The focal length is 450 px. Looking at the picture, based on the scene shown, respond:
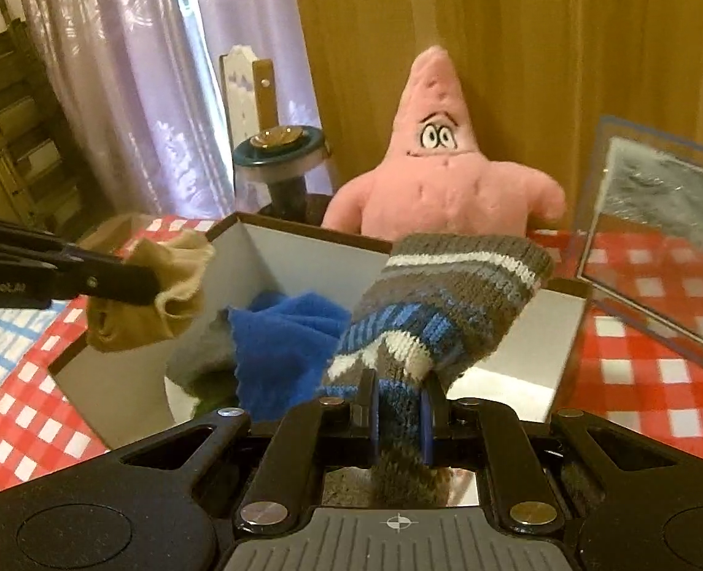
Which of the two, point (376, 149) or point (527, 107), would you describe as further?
point (376, 149)

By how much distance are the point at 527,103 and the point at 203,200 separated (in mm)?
1663

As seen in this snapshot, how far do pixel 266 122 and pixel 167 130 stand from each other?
980 mm

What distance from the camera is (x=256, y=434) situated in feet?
0.287

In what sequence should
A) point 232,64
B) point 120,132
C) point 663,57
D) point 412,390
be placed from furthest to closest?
point 120,132 > point 232,64 > point 663,57 > point 412,390

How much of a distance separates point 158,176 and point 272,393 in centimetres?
180.6

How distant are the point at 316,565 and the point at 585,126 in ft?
1.648

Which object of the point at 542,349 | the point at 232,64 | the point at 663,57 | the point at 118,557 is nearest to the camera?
the point at 118,557

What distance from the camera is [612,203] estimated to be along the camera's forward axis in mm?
359

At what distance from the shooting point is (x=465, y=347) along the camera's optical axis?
128mm

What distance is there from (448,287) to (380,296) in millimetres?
22

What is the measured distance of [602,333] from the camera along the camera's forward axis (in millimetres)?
378

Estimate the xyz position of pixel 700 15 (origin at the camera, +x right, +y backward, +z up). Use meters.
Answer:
(0.343, -0.299, 0.273)

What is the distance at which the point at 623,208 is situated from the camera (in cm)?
35.2

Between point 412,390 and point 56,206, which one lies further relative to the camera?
point 56,206

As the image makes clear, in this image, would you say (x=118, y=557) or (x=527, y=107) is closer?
(x=118, y=557)

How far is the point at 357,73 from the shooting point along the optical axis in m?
0.480

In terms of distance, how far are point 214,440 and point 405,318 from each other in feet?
0.231

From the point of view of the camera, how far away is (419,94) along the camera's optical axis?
0.429m

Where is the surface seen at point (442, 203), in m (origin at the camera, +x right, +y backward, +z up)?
(0.078, -0.387, 0.070)

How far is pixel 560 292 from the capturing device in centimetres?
28.3

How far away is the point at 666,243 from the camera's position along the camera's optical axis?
32.4cm

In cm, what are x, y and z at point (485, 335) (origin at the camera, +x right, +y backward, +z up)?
(3.9, -13.1, -1.5)
